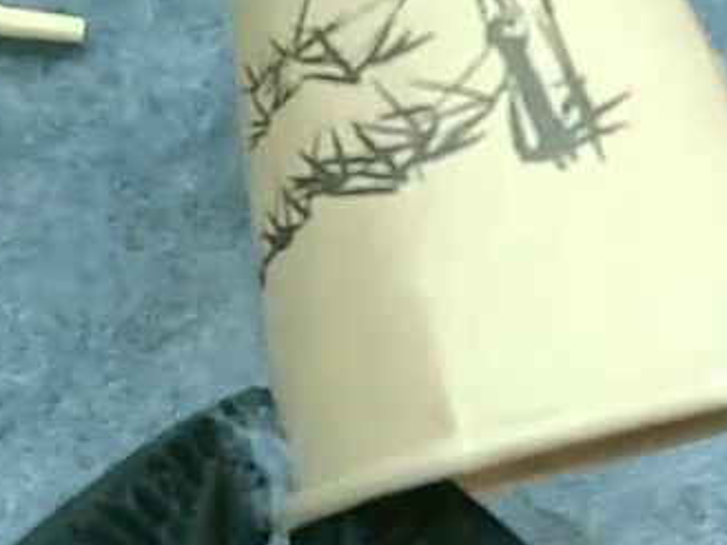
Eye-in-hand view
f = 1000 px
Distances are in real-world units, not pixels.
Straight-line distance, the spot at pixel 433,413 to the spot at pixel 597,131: 3.2 centimetres.
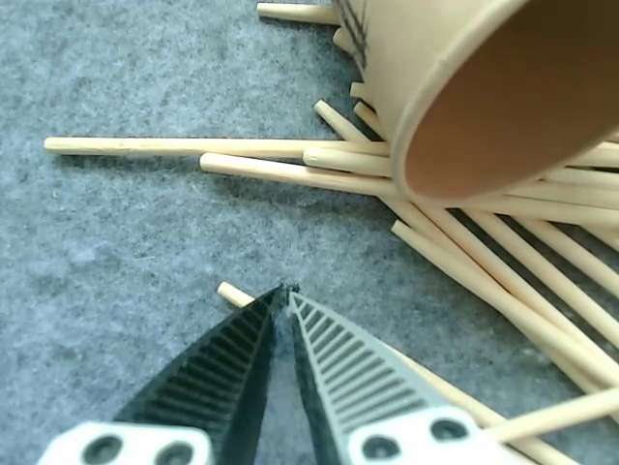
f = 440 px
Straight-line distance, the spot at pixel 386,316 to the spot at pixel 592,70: 8.5 centimetres.
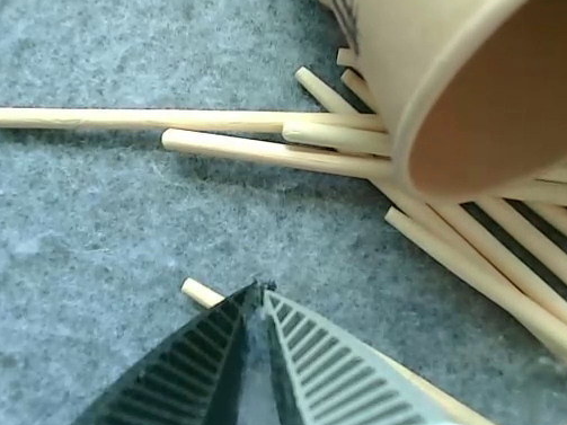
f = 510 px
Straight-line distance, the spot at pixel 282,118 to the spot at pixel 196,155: 2.7 centimetres.
